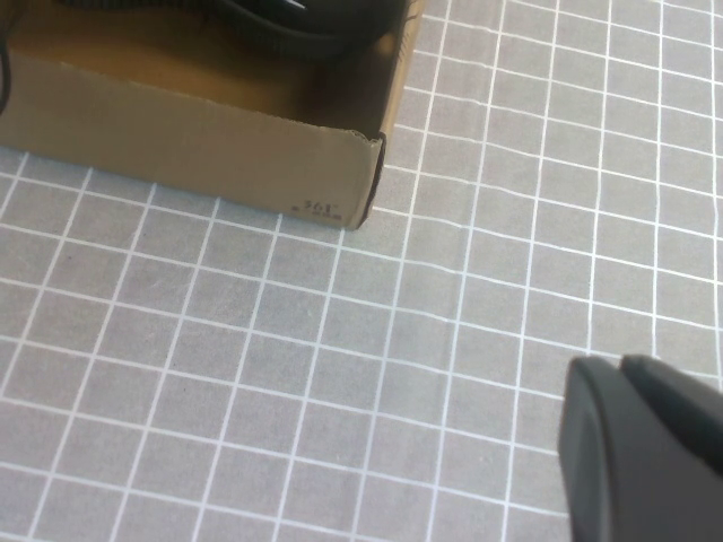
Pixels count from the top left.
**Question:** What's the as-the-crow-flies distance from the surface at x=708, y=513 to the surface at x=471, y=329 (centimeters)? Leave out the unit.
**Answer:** 41.6

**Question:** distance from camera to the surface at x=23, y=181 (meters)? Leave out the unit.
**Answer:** 0.496

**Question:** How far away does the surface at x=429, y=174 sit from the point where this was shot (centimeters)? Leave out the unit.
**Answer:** 53.3

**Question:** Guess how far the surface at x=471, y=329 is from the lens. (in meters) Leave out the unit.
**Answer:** 0.488

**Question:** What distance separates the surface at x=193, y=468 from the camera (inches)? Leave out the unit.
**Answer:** 17.1

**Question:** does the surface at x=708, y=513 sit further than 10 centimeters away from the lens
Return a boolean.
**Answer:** False

